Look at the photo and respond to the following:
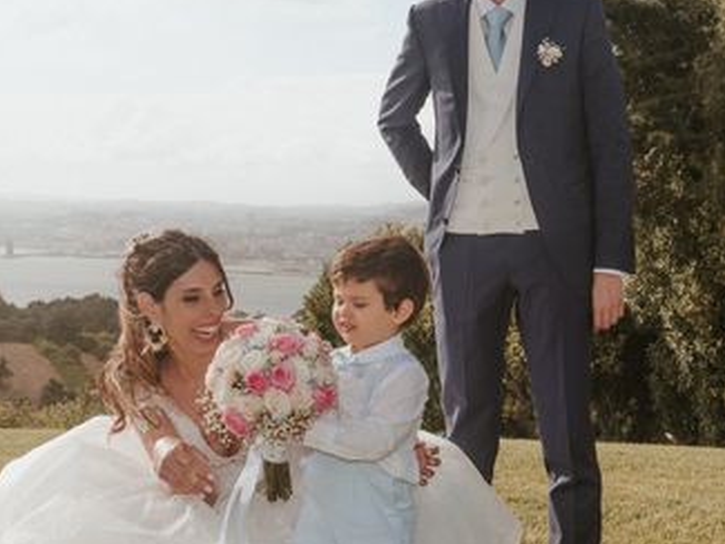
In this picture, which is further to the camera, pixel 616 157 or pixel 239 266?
pixel 239 266

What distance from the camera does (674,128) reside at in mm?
21317

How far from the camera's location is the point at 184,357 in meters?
4.72

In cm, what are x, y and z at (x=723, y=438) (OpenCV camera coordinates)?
(597, 274, 2079)

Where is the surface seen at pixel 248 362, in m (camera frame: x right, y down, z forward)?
(-0.35, 0.28, 3.93)

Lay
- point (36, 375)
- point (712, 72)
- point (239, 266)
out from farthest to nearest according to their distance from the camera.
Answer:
point (36, 375) → point (712, 72) → point (239, 266)

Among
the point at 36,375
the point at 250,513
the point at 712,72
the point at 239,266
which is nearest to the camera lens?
the point at 250,513

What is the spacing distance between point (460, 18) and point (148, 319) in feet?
5.20

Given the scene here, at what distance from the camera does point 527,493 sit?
948cm

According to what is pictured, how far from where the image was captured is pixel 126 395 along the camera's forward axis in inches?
182

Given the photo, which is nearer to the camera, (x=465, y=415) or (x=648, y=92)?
(x=465, y=415)

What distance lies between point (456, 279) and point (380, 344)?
23.6 inches

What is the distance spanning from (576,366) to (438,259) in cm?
64

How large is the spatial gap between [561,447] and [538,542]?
3.44m

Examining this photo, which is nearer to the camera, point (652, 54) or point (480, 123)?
point (480, 123)

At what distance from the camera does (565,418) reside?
4613mm

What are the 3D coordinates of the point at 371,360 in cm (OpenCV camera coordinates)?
(3, 29, 415)

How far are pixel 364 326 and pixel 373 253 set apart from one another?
24 cm

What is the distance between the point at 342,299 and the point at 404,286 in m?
0.21

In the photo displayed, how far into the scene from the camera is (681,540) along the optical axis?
25.0 ft

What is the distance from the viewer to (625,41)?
21958 mm

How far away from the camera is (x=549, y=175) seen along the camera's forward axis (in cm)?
452

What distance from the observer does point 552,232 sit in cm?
453
